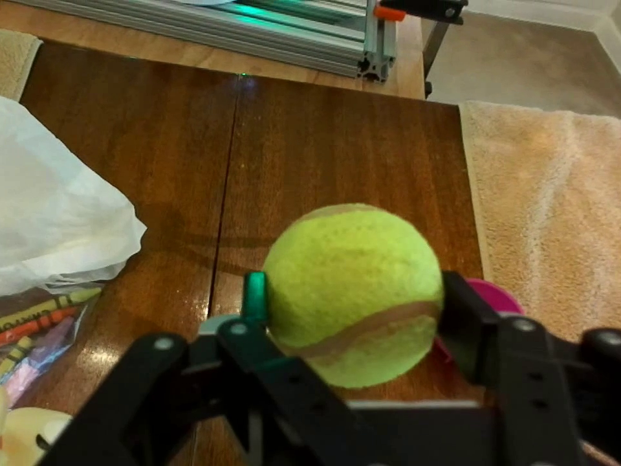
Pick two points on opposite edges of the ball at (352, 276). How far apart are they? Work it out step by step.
Real size ~ 5.8 cm
Endpoints: (345, 204), (363, 387)
Size in pixels = sqrt((363 - 345)**2 + (387 - 204)**2) = 184 px
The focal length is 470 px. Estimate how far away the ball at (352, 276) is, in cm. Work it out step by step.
Distance = focal length * real size / size in pixels = 470 * 5.8 / 184 = 14.8 cm
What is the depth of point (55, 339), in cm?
28.2
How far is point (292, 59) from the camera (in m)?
0.500
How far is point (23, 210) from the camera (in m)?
0.320
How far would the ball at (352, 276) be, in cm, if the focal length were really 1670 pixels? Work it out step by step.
Distance = focal length * real size / size in pixels = 1670 * 5.8 / 184 = 52.6 cm
